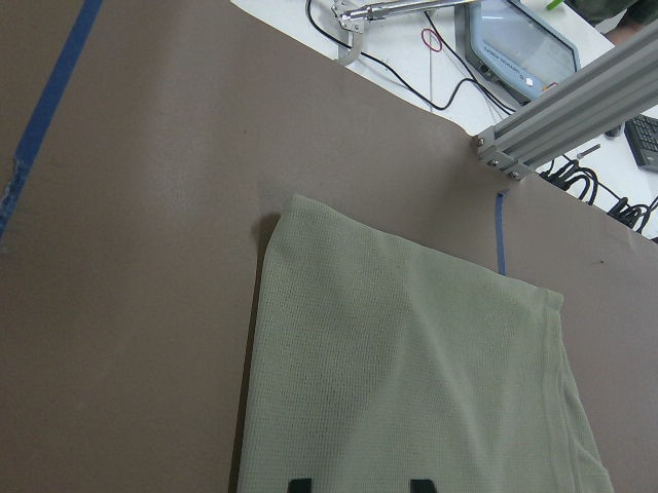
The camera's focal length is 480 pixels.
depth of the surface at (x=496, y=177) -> 50.9 cm
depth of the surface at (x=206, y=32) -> 36.5 cm
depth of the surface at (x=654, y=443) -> 50.4 cm
